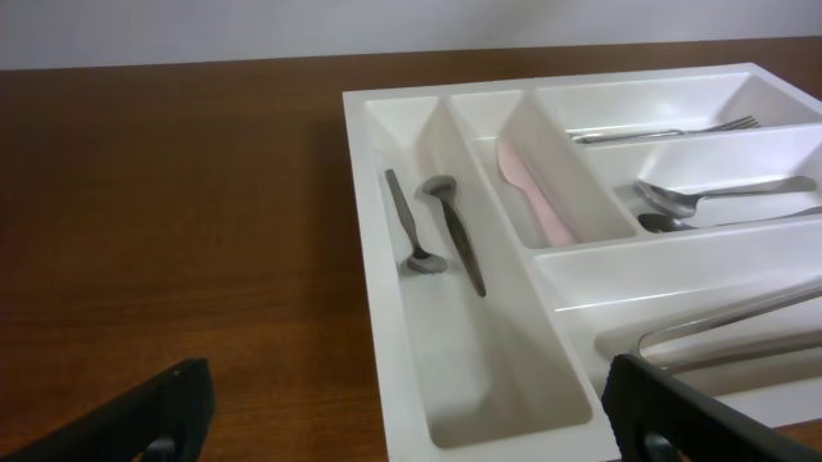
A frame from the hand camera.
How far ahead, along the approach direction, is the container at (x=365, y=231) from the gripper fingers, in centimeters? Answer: 16.1 centimeters more.
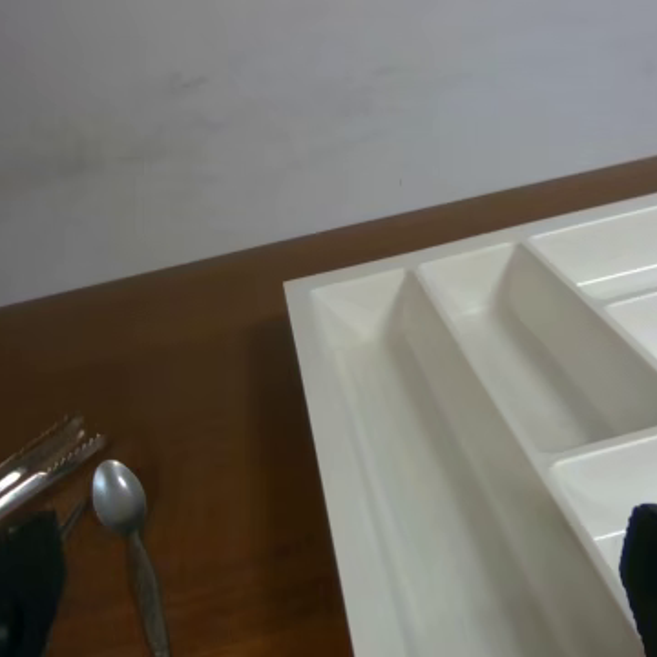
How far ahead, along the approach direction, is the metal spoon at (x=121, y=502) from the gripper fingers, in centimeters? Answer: 17.7 centimeters more.
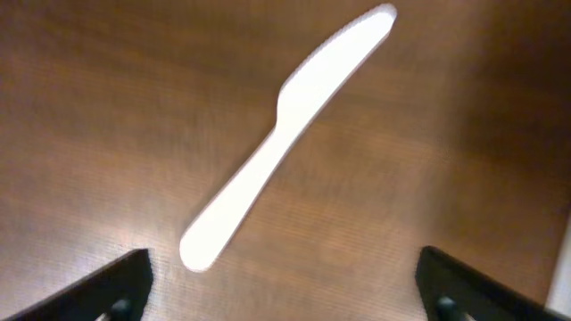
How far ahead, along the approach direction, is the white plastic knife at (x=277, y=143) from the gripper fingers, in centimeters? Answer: 8.0 centimeters more.
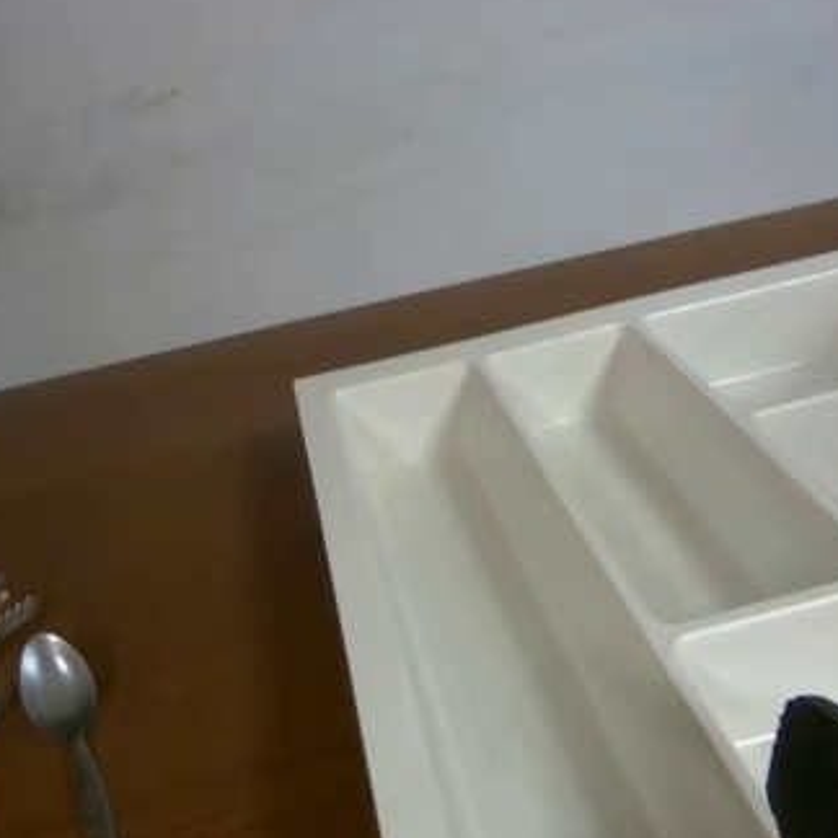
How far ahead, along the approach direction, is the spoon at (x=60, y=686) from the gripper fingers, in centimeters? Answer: 17.8 centimeters more.
